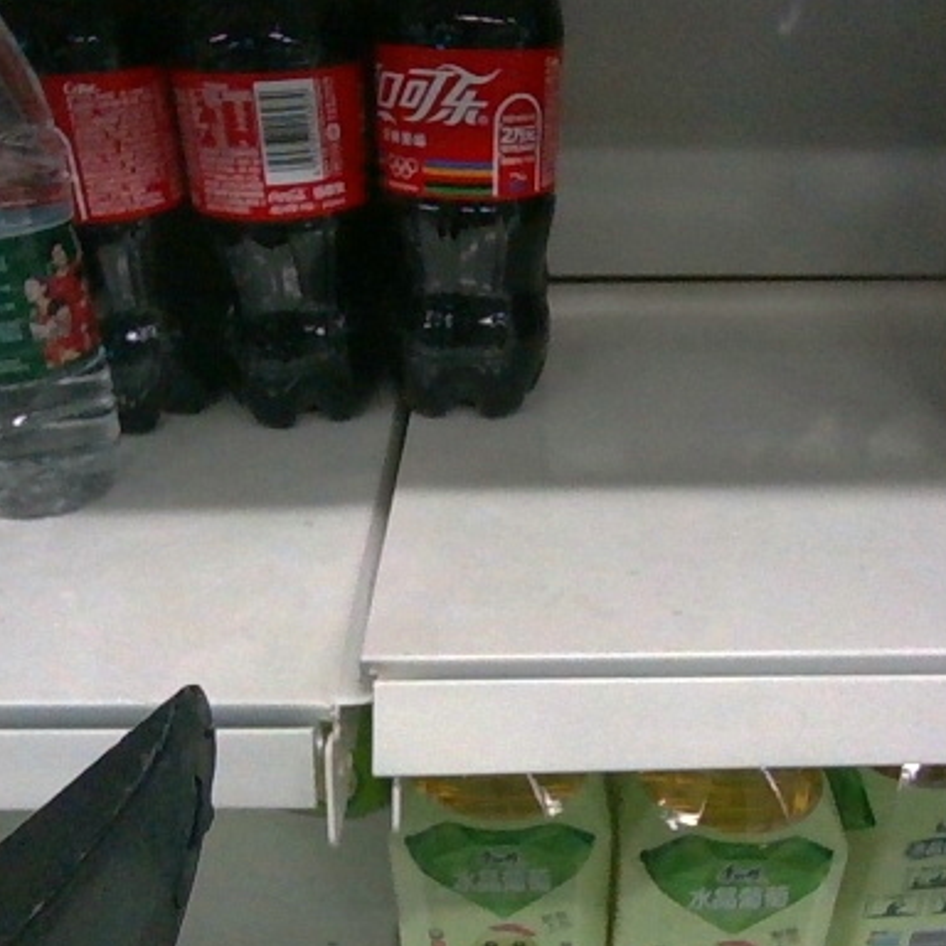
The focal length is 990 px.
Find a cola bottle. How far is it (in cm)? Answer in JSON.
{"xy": [469, 25], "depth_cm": 37.5}
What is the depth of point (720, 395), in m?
0.484
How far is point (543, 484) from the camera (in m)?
0.409
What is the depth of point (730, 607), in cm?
33.3
